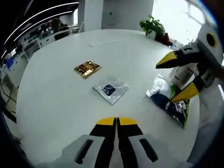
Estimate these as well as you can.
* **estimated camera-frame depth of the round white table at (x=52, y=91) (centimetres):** 14.3
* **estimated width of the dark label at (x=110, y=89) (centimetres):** 2.2
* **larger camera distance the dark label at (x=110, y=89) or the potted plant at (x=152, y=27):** potted plant
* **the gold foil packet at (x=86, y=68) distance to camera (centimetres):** 20.4
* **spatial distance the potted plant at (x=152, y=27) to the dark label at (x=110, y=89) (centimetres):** 97.2
